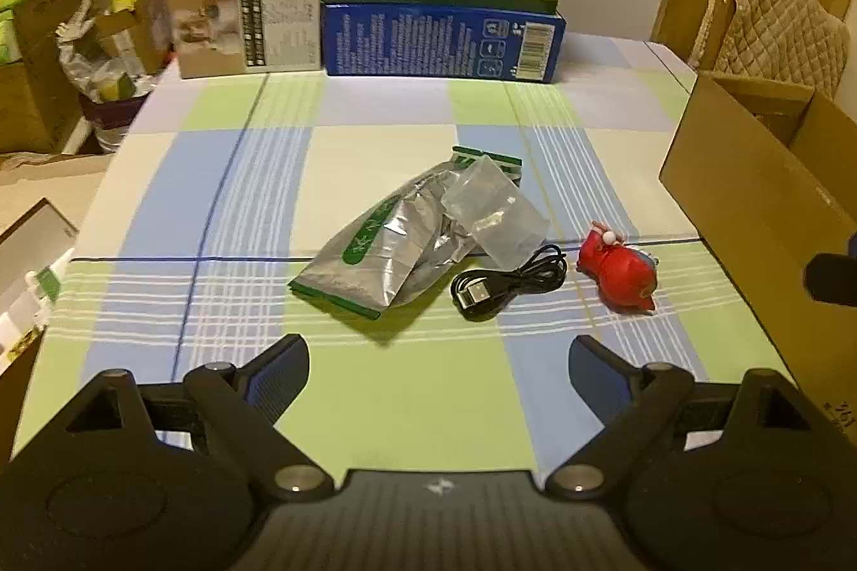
The width across the toy at x=625, y=272 works out to 42 mm.
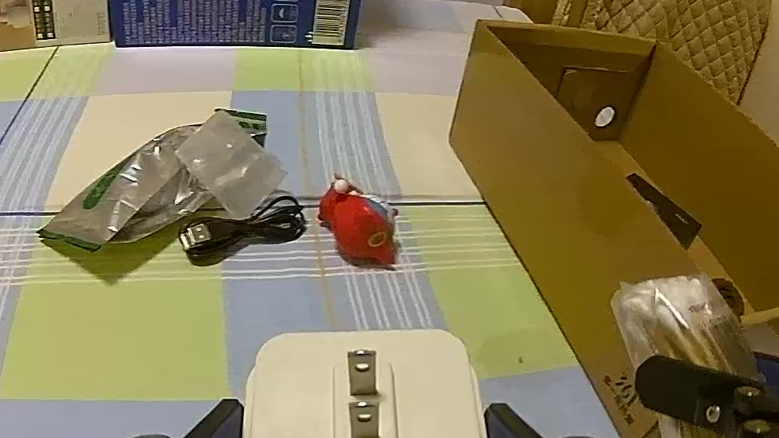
The width across the red toy works out to 66 mm.
